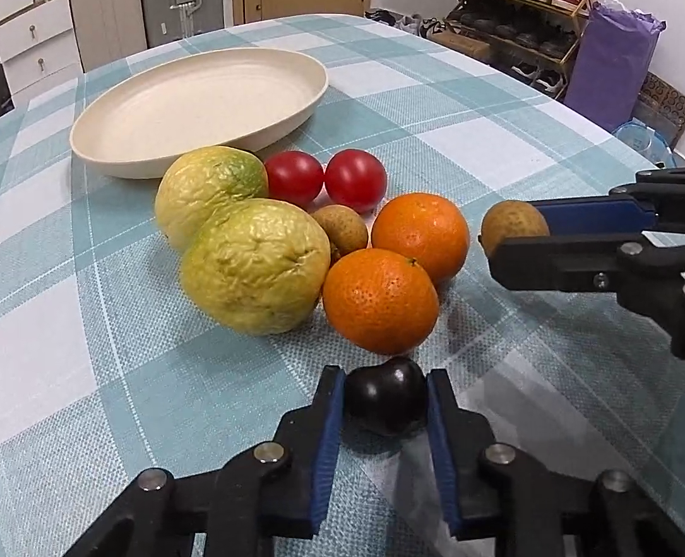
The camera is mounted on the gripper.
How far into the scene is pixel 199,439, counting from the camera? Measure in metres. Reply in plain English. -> Looking through the camera, pixel 199,439 is about 0.134 metres away.
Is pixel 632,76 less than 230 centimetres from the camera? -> Yes
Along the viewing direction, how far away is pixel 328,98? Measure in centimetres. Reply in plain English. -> The range from the camera to pixel 328,98 is 31.4 centimetres.
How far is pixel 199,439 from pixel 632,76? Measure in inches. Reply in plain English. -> Pixel 632,76 lies at a distance from pixel 199,439 of about 69.0 inches.
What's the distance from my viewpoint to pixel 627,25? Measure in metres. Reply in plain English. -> Pixel 627,25 has a depth from the camera of 0.936 metres.
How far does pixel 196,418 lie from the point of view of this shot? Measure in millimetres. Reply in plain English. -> Pixel 196,418 has a depth from the camera of 139 millimetres.
